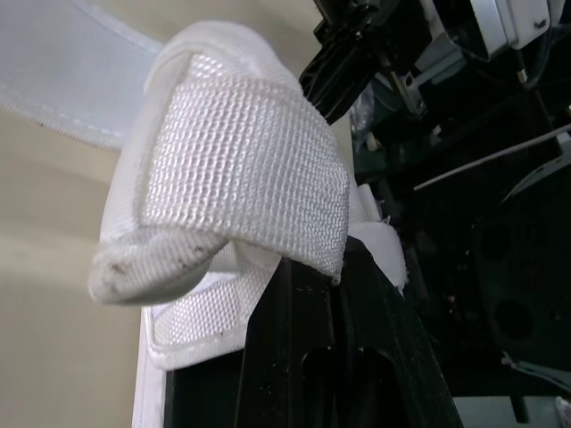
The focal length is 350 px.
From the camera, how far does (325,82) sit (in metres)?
0.182

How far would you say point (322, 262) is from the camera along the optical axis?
2.63 inches

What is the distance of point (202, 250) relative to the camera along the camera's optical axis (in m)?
0.059

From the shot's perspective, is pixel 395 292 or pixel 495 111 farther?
pixel 495 111

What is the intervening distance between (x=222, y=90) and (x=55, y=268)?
0.317ft

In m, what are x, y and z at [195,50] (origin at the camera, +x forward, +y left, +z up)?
(0.072, 0.019, 0.034)

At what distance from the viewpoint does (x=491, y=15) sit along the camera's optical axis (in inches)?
5.68

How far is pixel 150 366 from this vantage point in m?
0.124

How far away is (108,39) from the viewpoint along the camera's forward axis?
137 millimetres

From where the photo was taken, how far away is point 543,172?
0.930ft

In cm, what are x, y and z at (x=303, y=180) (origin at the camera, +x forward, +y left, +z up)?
(6.4, -0.3, 0.6)

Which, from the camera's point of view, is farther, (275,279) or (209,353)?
(209,353)

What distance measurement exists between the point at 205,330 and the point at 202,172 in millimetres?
72

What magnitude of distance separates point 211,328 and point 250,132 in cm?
7.5

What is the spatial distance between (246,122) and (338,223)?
0.027 metres

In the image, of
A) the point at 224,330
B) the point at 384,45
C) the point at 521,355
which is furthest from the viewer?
the point at 521,355

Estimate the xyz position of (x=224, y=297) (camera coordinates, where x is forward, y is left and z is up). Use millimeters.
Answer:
(113, 20, -27)

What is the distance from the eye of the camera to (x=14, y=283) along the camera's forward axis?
0.358 ft

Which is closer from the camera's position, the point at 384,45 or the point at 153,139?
the point at 153,139

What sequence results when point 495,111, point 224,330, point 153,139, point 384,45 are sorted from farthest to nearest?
point 495,111 > point 384,45 > point 224,330 > point 153,139

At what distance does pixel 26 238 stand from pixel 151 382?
0.065 meters

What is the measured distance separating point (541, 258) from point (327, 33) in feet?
0.737

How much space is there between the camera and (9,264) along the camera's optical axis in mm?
110
